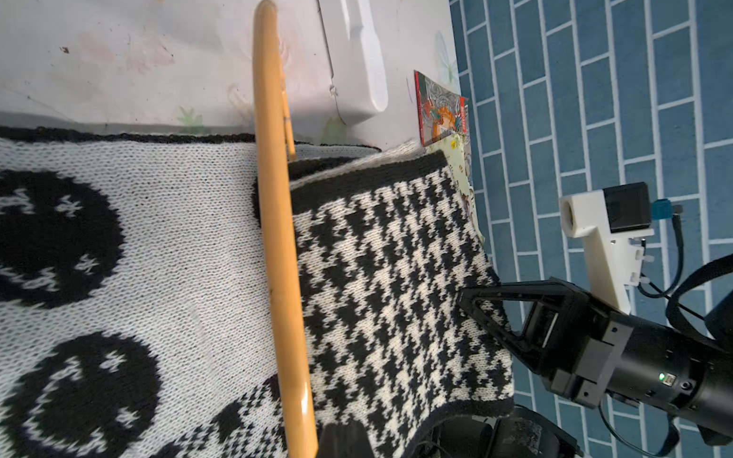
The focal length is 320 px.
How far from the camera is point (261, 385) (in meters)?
0.214

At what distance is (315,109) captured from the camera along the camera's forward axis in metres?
0.311

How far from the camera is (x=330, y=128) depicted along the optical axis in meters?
0.326

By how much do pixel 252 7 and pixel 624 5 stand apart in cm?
54.6

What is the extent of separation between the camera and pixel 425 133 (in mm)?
478

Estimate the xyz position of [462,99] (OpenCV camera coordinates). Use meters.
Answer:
(0.170, -0.216, 0.598)

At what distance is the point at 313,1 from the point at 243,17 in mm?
94

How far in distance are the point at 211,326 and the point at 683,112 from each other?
65.0cm

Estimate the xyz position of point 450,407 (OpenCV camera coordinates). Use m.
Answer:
(0.077, 0.155, 0.293)

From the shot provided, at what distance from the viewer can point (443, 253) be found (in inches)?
11.67

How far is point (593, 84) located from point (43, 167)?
674mm

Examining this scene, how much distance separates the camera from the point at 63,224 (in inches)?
5.55

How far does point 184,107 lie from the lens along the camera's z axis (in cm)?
21.2

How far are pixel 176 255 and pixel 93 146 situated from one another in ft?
0.214

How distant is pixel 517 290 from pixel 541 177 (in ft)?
1.328

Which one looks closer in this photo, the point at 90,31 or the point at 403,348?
the point at 90,31

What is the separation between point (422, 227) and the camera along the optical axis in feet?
0.926

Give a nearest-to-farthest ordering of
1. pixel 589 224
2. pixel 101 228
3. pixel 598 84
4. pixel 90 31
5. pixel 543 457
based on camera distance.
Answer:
1. pixel 101 228
2. pixel 90 31
3. pixel 589 224
4. pixel 543 457
5. pixel 598 84

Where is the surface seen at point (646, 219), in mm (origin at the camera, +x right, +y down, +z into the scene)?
(186, -5, 227)

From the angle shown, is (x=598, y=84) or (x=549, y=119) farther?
(x=549, y=119)

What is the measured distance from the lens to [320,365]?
0.209 meters

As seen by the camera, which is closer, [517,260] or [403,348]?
[403,348]

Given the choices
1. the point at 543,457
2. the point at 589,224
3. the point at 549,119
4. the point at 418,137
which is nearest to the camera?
the point at 589,224
